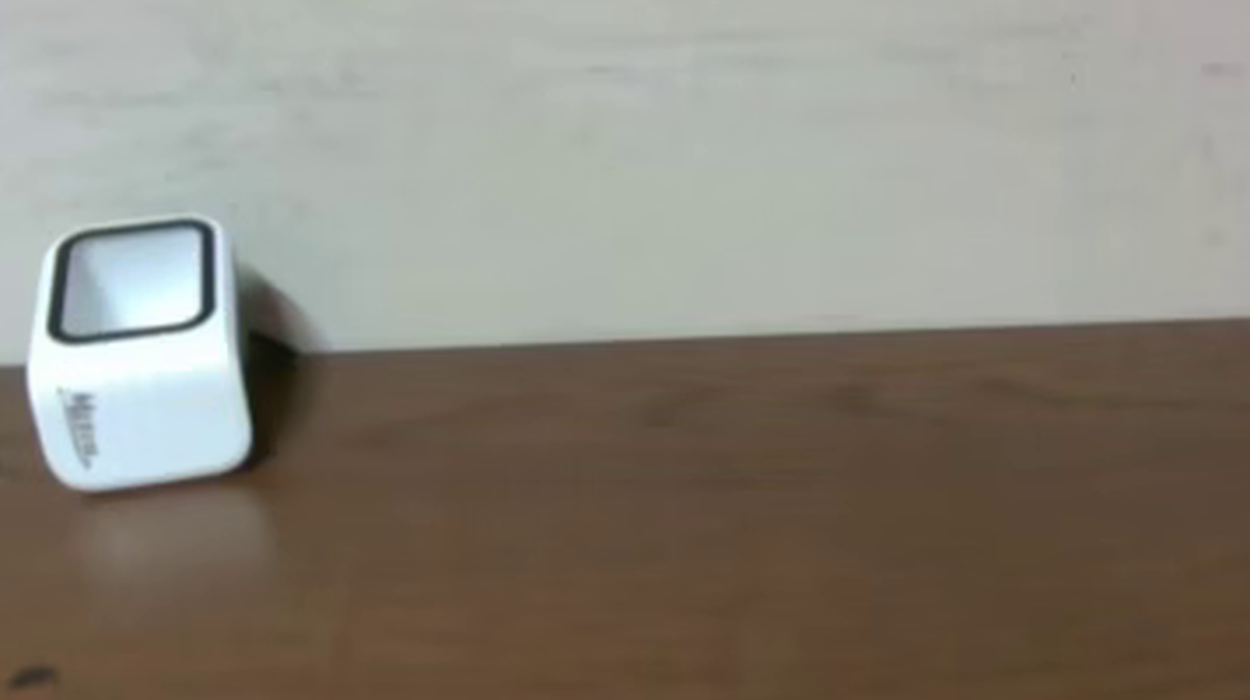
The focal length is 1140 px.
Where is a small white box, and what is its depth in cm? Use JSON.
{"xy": [141, 341], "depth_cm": 47.3}
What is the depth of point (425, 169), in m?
0.561
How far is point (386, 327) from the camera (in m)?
0.607
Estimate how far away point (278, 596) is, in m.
0.424
